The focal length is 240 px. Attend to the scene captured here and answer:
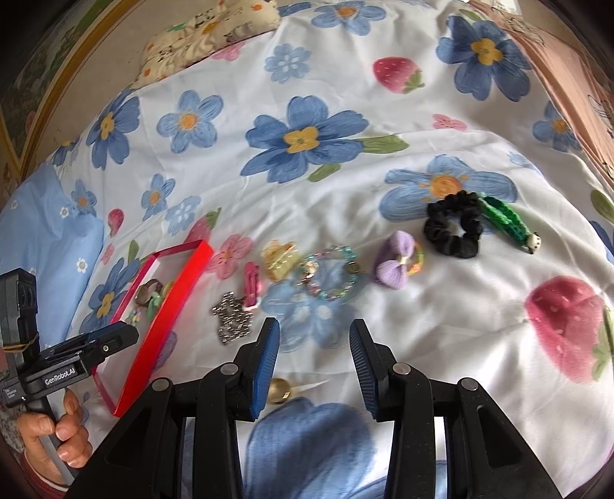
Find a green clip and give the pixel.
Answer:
(507,223)

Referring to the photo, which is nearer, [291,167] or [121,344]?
[121,344]

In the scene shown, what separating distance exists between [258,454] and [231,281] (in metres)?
0.205

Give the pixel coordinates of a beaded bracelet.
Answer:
(332, 273)

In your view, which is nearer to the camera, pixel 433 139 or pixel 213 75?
pixel 433 139

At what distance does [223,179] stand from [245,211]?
0.187 m

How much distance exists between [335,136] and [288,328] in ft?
1.282

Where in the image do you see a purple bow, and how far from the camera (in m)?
[397, 265], 0.191 m

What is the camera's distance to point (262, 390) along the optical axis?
0.253 feet

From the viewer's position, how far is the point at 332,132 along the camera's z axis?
43.2 centimetres

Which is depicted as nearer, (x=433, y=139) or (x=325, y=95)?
(x=433, y=139)

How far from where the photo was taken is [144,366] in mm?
218

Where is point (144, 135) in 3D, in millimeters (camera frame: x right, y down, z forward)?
(-441, -338, 443)

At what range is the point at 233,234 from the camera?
0.349 m

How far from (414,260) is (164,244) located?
50.9cm

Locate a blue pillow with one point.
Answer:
(46, 238)

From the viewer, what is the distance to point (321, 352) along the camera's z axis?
0.182 meters

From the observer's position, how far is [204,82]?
1.318 feet

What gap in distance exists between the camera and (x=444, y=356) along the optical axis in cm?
13.4

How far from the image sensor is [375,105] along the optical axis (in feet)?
1.400

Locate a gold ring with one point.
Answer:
(278,390)

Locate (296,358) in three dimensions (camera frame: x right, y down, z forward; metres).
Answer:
(-0.012, 0.079, 0.186)

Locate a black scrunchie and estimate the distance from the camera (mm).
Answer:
(453, 230), 200 mm
